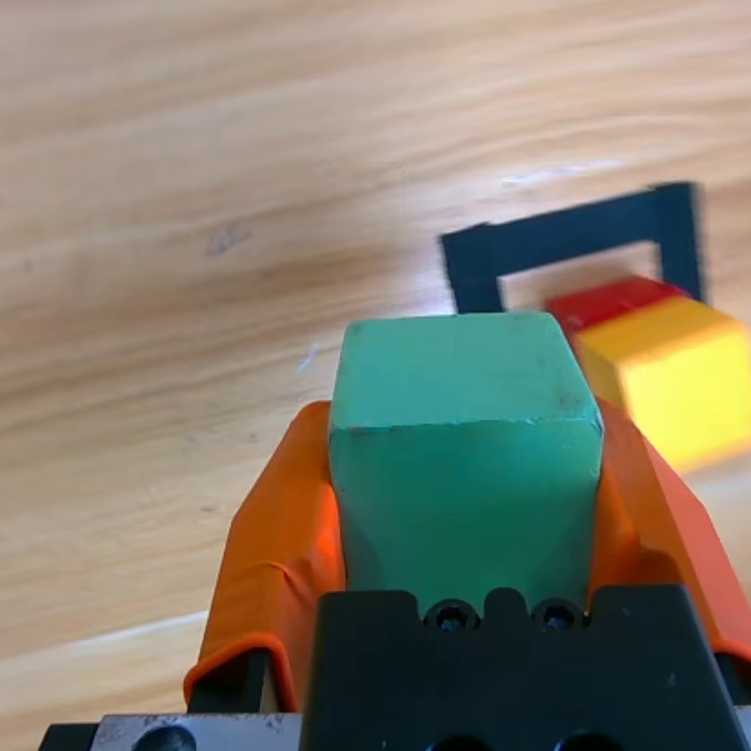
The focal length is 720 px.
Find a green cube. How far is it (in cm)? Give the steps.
Location: (464, 460)
Edges: (331, 465), (602, 459)
Size in the image = √((602 - 331)² + (465 - 459)²) = 271 px
True size ≈ 4.1 cm
Depth = focal length × true size / size in the image = 720 × 4.1 / 271 = 10.9 cm
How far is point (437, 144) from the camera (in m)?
0.261
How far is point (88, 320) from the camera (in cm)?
26.3
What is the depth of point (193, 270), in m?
0.263
